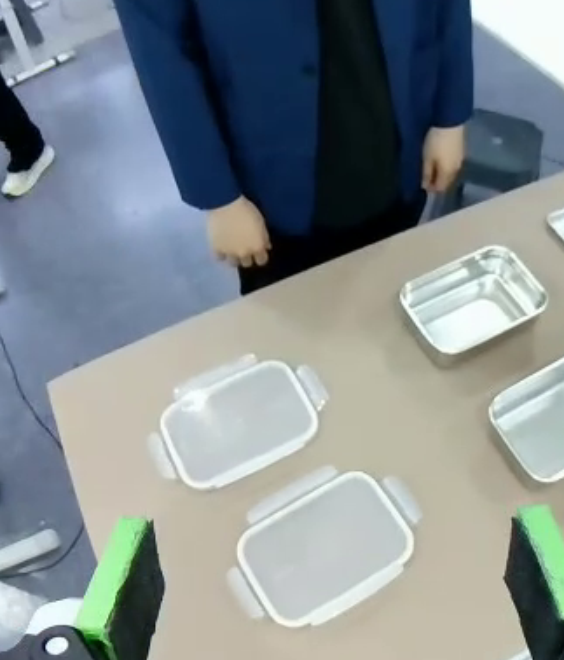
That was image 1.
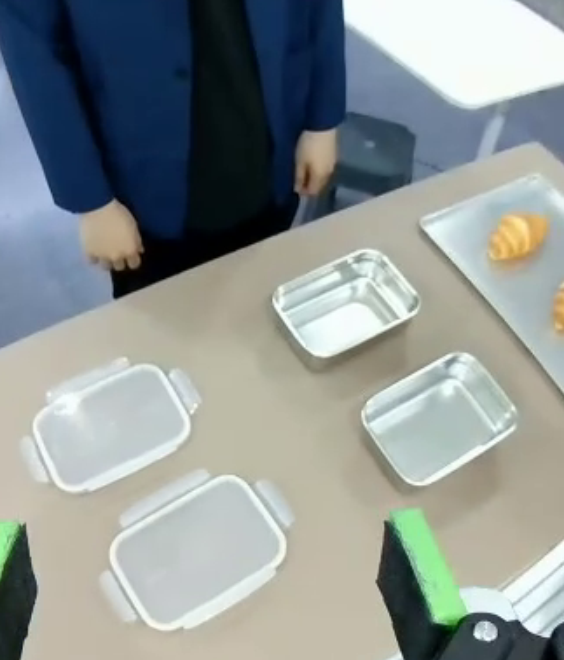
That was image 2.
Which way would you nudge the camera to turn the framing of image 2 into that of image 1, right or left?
left
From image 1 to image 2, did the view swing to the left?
no
